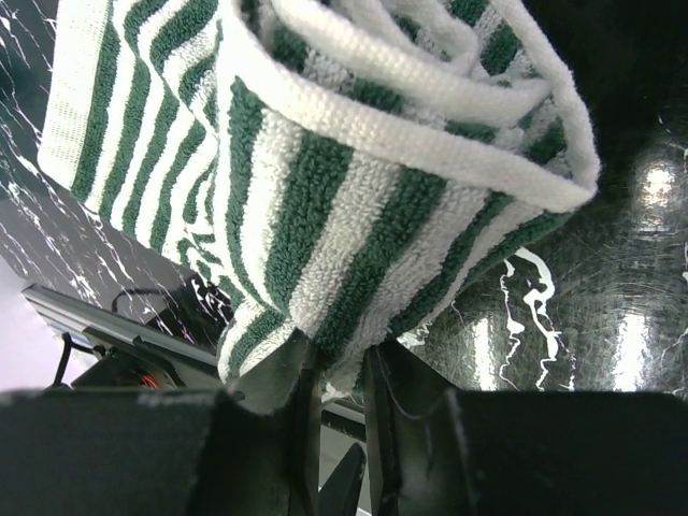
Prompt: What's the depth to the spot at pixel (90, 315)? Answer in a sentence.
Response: Measured from the camera, the spot at pixel (90, 315) is 527 mm away.

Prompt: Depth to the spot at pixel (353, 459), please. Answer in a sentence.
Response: In camera coordinates, the spot at pixel (353, 459) has a depth of 225 mm.

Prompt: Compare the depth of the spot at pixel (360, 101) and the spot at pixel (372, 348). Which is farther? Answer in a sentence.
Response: Checking the spot at pixel (360, 101) against the spot at pixel (372, 348), the farther from the camera turns out to be the spot at pixel (372, 348).

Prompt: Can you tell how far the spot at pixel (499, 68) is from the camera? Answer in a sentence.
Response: The range from the camera to the spot at pixel (499, 68) is 96 mm.

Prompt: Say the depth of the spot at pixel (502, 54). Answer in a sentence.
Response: From the lens, the spot at pixel (502, 54) is about 96 mm away.

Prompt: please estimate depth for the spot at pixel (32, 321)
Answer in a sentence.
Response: The spot at pixel (32, 321) lies at roughly 699 mm from the camera.

